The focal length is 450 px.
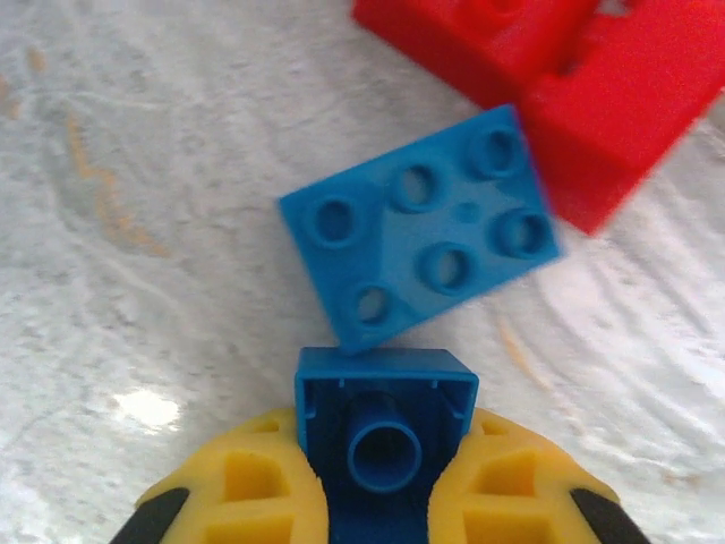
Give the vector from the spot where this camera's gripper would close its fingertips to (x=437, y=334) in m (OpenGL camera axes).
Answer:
(0.015, 0.020, -0.011)

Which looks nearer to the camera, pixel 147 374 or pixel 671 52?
pixel 671 52

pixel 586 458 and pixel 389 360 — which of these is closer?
pixel 389 360

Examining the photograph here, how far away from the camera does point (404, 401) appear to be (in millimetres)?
93

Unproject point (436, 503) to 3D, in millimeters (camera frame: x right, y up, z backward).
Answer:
(9, -31, -60)

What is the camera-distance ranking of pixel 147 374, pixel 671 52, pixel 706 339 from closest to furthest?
1. pixel 671 52
2. pixel 147 374
3. pixel 706 339

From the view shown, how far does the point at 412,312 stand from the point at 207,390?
0.05 meters

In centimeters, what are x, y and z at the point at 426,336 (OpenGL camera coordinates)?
(1.4, -1.5, -10.4)

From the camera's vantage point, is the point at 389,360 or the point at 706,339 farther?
the point at 706,339

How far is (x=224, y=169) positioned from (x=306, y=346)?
42 millimetres

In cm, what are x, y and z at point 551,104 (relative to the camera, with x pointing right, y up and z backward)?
(3.2, 2.9, -7.6)

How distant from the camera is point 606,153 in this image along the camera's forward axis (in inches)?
2.84

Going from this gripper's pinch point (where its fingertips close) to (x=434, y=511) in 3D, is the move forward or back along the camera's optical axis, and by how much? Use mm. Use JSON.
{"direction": "back", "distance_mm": 34}

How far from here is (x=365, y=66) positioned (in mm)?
97

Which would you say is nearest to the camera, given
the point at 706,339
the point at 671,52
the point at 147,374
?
the point at 671,52

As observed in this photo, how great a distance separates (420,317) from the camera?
0.08 meters

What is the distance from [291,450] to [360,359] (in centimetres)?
2.1

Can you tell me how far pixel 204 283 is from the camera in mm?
95

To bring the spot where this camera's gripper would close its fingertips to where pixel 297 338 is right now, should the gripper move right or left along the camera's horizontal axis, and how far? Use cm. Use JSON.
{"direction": "left", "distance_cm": 1.7}

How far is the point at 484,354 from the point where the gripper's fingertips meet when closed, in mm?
33

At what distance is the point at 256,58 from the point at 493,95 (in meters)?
0.05

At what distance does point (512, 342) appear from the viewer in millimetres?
107

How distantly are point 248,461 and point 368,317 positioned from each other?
1.24 inches

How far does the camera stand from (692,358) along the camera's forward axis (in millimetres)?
115

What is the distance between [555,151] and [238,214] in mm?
65

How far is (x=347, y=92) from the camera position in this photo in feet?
0.32

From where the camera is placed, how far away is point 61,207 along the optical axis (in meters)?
0.09
